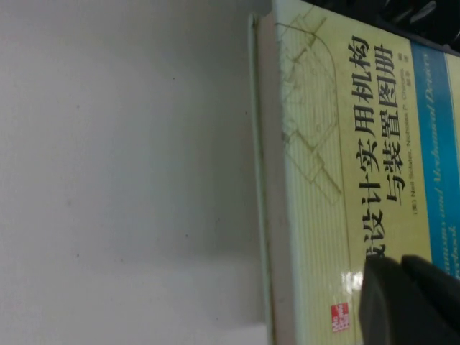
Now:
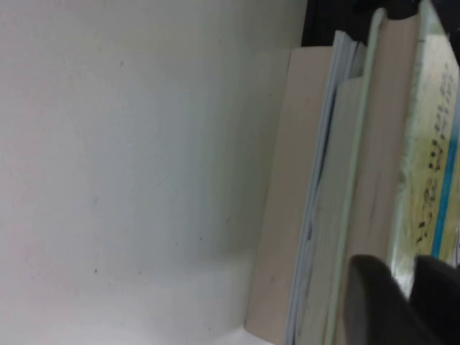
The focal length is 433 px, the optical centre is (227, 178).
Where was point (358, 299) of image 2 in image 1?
on the gripper
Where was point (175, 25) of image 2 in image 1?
[128, 74]
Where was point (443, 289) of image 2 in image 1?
on the gripper
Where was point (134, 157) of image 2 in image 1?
[103, 171]
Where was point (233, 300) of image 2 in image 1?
[239, 293]
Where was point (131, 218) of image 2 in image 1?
[107, 216]
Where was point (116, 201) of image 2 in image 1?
[90, 203]
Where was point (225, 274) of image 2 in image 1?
[223, 269]
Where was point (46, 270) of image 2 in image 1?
[33, 252]
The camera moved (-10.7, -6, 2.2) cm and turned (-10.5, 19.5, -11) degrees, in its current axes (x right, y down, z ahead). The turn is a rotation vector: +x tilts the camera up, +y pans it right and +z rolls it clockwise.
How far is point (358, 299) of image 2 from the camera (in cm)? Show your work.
In image 1: it moves with the camera, so can't triangulate
Estimated depth ≈ 9.7 cm
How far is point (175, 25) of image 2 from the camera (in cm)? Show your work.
In image 1: (128, 74)
Lens distortion: small
Without the rotation = (128, 74) rotated by (10.5, -19.5, 11) degrees = (-25, -76)
Disparity in x = -25 − 175 = -200 px
Pixels from centre = -25 − 227 = -252 px
Depth = (focal length × move right − pixels from centre × move ahead) / disparity = (433 × (-10.7) − (-252) × 2.2) / (-200) = (-4633.1 − (-554.4)) / (-200) = -4078.7 / (-200) = 20.4 cm
